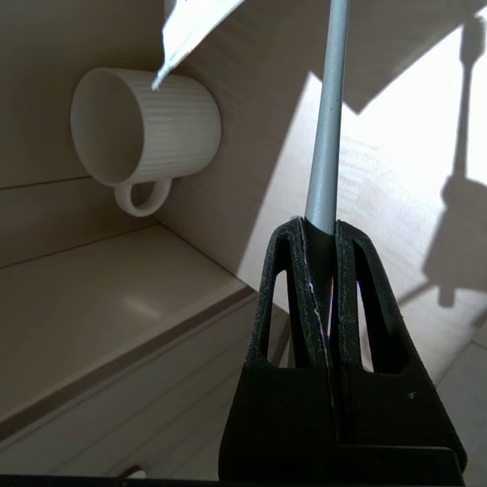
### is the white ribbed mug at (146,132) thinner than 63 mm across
No.

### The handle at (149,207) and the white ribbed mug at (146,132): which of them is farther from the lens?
handle

